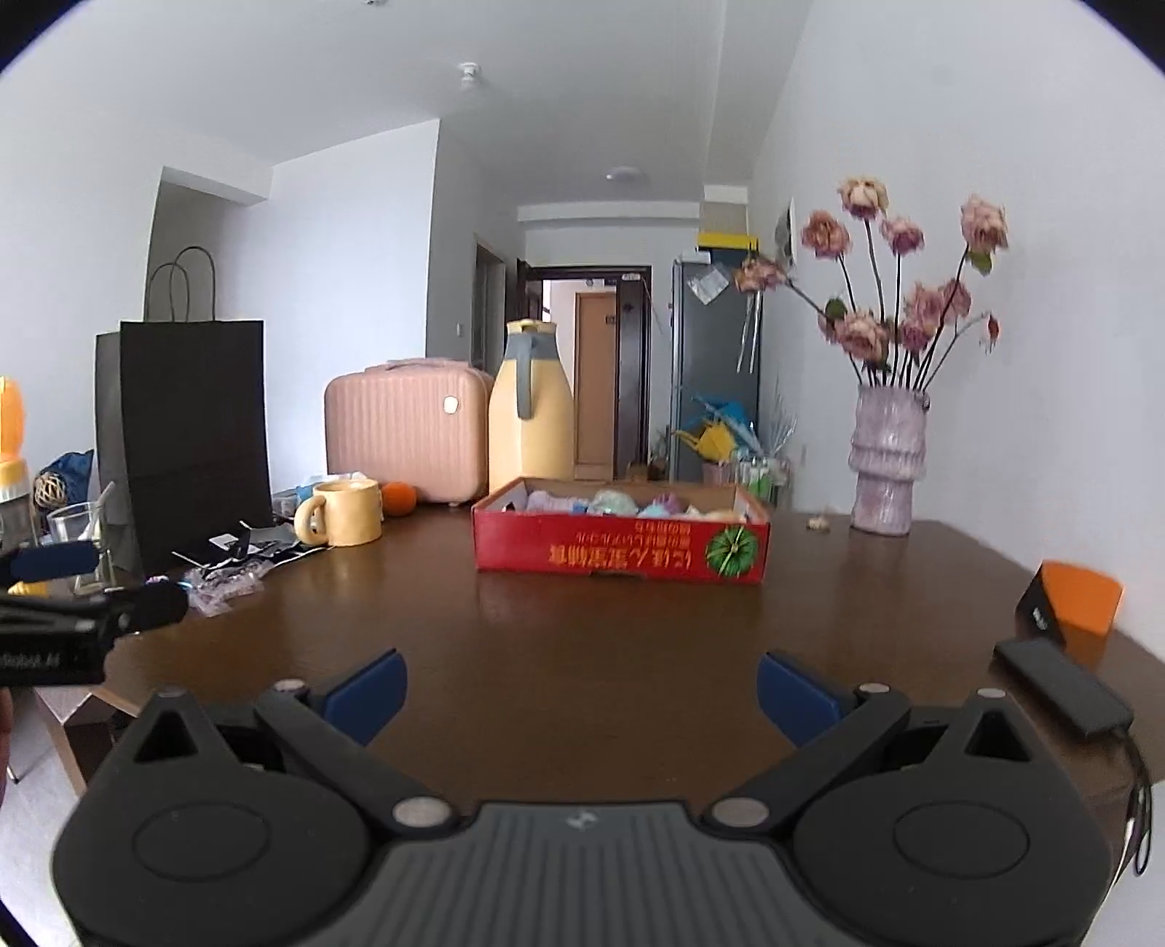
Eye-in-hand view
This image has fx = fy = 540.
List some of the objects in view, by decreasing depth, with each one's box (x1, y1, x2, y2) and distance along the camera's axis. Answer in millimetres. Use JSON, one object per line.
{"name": "gray refrigerator", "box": [669, 263, 762, 482], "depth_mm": 3214}
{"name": "pink suitcase", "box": [325, 359, 493, 503], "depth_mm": 882}
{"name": "orange fruit", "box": [381, 482, 418, 516], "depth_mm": 842}
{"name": "yellow thermos jug", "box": [489, 320, 574, 491], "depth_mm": 811}
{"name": "pink ceramic vase", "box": [849, 385, 929, 536], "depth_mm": 763}
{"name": "dried pink flower", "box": [733, 256, 787, 292], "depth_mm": 676}
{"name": "yellow mug", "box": [294, 479, 382, 546], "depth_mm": 676}
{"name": "dried pink flower", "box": [898, 318, 934, 354], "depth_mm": 644}
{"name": "dried pink flower", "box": [801, 210, 851, 259], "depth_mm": 642}
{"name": "dried pink flower", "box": [834, 309, 889, 364], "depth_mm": 631}
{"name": "dried pink flower", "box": [904, 282, 947, 336], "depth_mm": 615}
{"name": "dried pink flower", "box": [938, 279, 972, 321], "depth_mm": 614}
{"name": "red cardboard box", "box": [472, 478, 770, 583], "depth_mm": 597}
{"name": "dried pink flower", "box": [838, 178, 889, 221], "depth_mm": 595}
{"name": "dried pink flower", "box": [880, 217, 924, 256], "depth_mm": 557}
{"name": "black paper bag", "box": [95, 321, 272, 575], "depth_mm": 556}
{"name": "dried pink flower", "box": [961, 194, 1008, 255], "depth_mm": 486}

